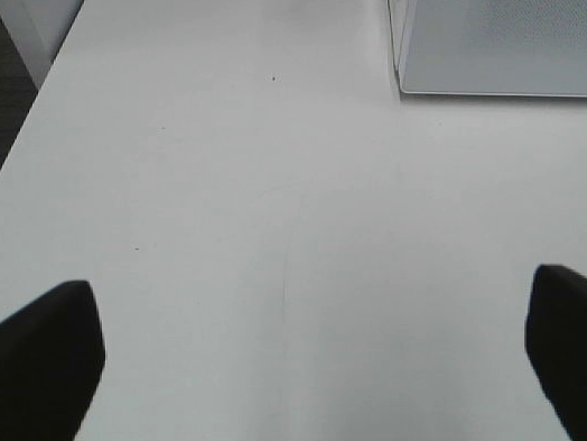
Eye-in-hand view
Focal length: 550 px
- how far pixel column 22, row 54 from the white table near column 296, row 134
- 30.6 cm
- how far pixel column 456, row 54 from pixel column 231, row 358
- 32.0 cm
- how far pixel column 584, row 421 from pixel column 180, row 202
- 40.2 cm
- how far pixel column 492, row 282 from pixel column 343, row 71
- 27.2 cm
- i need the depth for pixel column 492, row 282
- 41.9 cm
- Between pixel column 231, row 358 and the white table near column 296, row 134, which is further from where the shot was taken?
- The white table near column 296, row 134
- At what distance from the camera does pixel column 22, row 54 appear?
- 58.9 cm
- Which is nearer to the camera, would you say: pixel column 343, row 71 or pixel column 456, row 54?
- Pixel column 456, row 54
